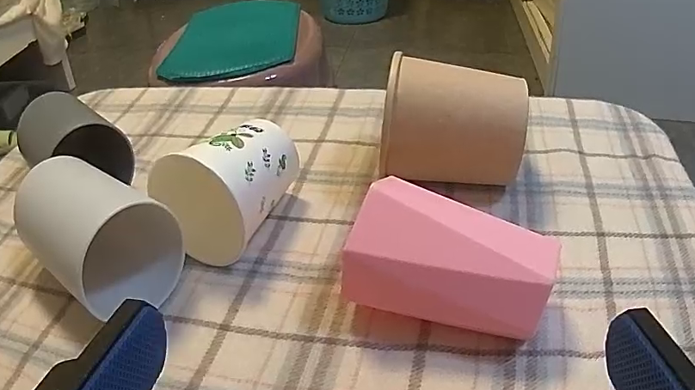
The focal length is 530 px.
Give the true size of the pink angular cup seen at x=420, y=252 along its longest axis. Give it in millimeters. 95 mm.
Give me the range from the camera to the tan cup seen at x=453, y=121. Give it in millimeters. 319 mm.
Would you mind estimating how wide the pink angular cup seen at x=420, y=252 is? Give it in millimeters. 57 mm.
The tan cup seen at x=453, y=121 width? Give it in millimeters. 88 mm.
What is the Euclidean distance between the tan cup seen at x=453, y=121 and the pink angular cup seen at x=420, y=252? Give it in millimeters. 108 mm.
